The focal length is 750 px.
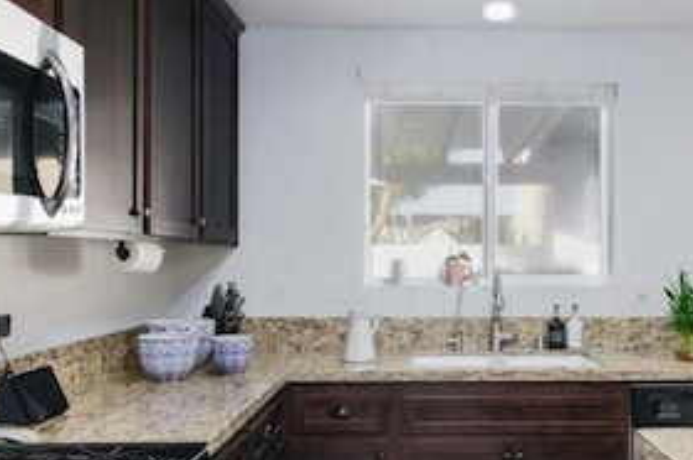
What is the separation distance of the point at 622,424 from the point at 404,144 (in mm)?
1690

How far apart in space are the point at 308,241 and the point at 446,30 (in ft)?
3.93

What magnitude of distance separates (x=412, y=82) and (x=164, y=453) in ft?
7.84

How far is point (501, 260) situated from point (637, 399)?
1032 mm

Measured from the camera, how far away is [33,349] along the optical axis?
2352 millimetres

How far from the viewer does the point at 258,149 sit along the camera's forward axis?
3.68 metres

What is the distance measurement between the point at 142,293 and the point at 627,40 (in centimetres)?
249

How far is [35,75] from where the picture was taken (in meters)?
1.52

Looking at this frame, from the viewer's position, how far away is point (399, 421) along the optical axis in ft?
9.50

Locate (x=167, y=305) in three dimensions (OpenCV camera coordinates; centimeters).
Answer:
(-79, 35, 352)

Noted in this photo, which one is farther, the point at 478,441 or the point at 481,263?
the point at 481,263

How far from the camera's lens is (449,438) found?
2877 millimetres

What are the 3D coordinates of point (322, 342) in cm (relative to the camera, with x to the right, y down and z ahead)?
(-10, 54, 356)

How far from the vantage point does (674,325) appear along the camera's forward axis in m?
3.15

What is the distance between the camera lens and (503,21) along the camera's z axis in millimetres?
3410

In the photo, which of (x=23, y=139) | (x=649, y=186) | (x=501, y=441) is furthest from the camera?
(x=649, y=186)

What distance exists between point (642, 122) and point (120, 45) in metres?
2.39

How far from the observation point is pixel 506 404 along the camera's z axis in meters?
2.86

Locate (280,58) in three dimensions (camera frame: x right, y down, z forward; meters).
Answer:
(-0.29, -0.80, 3.70)

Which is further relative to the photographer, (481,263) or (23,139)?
(481,263)

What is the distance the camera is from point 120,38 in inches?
89.2

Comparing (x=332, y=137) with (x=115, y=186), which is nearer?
(x=115, y=186)

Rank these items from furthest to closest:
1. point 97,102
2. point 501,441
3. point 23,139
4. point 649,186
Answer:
point 649,186 > point 501,441 > point 97,102 > point 23,139
